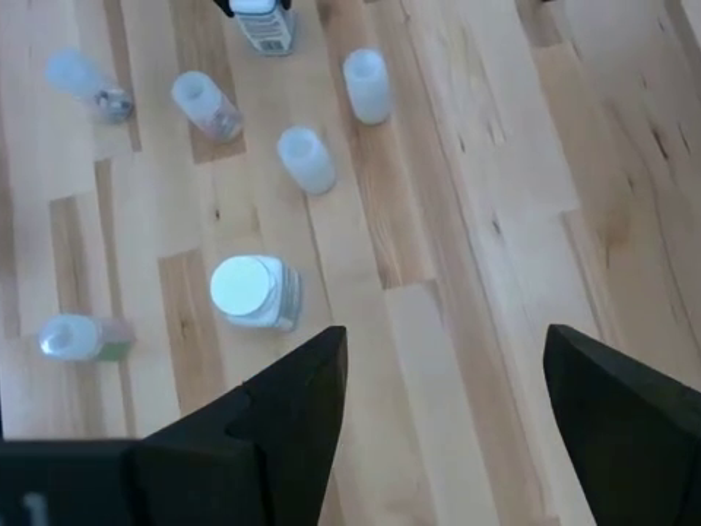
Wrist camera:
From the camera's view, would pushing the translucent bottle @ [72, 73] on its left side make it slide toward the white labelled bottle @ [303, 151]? Yes
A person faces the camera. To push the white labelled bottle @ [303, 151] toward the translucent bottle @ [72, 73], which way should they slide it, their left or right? Right
